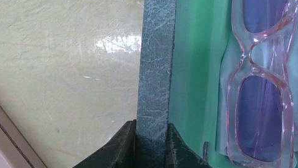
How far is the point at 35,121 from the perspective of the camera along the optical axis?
0.772 ft

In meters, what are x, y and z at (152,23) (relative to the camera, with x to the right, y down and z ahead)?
(0.002, -0.026, 0.115)

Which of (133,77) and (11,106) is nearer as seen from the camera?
(133,77)

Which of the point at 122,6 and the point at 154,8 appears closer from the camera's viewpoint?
the point at 154,8

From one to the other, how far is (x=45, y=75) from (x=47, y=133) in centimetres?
5.1

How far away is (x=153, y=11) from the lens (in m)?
0.12

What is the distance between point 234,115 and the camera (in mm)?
155

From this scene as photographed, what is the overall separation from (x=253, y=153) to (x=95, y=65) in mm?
134

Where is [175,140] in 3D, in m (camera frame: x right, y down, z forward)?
(0.011, 0.024, 0.111)

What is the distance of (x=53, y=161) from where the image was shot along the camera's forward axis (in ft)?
0.77

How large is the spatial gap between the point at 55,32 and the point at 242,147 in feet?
0.55

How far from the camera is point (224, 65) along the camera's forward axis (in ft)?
0.52

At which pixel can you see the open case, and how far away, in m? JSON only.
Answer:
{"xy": [158, 27], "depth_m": 0.115}

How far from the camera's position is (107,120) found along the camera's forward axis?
217 mm

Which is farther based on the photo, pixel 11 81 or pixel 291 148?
pixel 11 81

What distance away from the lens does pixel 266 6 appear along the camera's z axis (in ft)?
0.48

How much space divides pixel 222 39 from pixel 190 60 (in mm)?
25

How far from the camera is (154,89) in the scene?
0.380 ft
